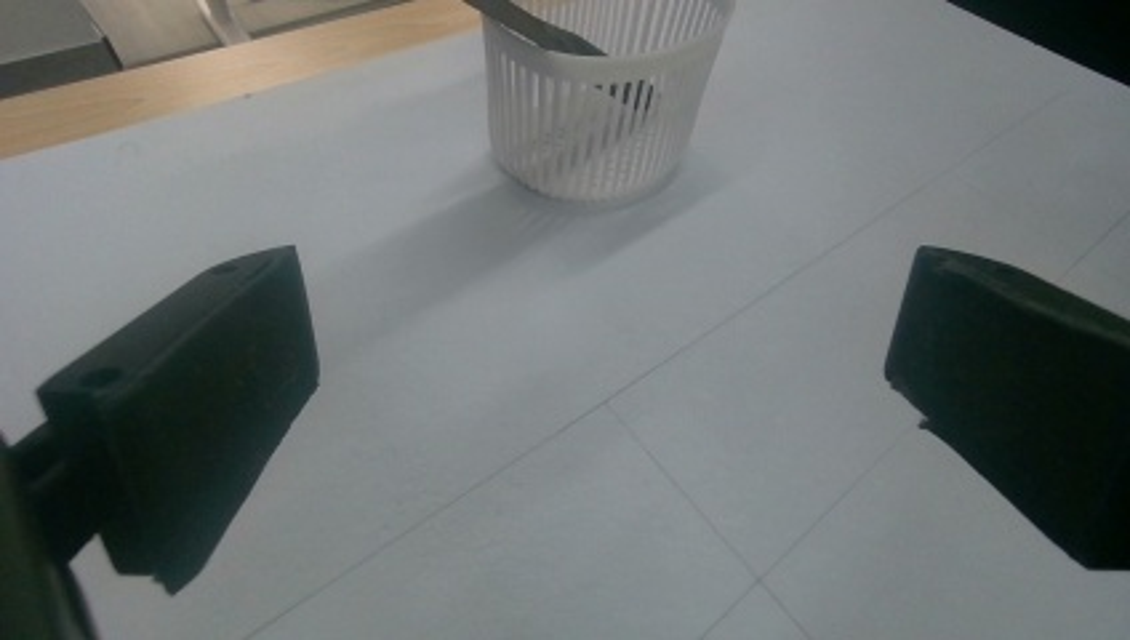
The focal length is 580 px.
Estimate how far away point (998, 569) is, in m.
0.231
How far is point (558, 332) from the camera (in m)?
0.279
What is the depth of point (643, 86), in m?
0.271
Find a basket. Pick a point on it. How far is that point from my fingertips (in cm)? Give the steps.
Where the fingertips would meet: pixel (590, 295), depth ~ 10.8 cm
Basket: pixel (590, 113), depth ~ 27.7 cm
Forward = object depth - fingertip depth = 27.7 - 10.8 = 16.9 cm
Right of the fingertips ~ 0.7 cm
Down from the fingertips ~ -9.5 cm
Distance = sqrt(forward**2 + right**2 + down**2) = sqrt(16.9**2 + 0.7**2 + (-9.5)**2) = 19.4 cm
